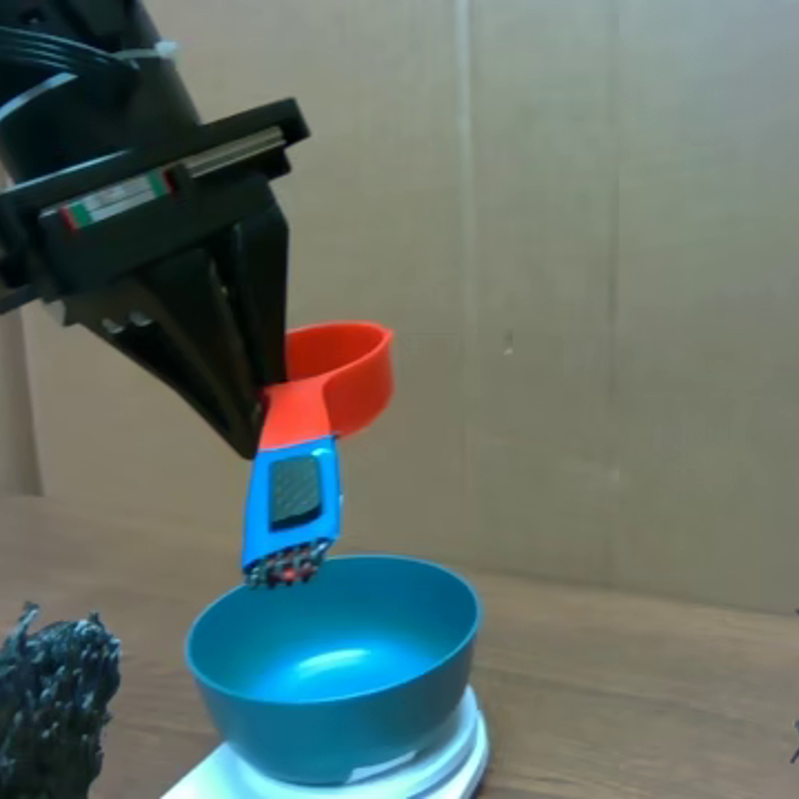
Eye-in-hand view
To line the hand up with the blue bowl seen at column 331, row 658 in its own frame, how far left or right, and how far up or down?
9.4 centimeters to the left, then 28.6 centimeters down
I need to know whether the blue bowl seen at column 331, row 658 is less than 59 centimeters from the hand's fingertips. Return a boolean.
true
